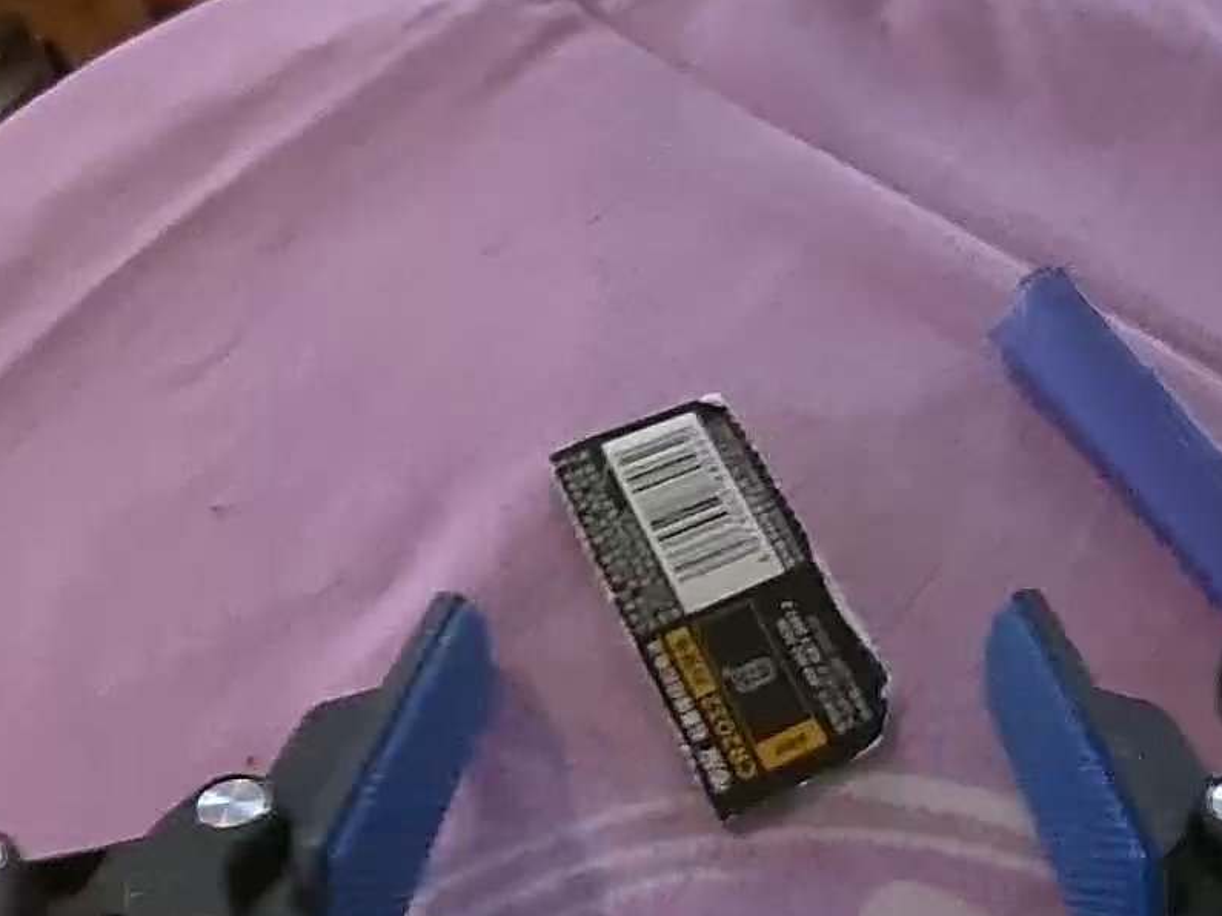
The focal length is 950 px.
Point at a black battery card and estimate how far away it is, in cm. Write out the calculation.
Position in the image: (767, 678)
Opposite edges: (633, 640), (812, 553)
Apparent size = sqrt((812 - 633)^2 + (640 - 553)^2) = 199 px
Physical size ≈ 2.8 cm
Depth = focal length * physical size / apparent size = 950 * 2.8 / 199 = 13.4 cm
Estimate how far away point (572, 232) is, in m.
0.183
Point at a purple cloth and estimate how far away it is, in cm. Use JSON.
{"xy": [126, 449], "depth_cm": 15.0}
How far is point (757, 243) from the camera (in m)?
0.181
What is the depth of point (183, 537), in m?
0.141
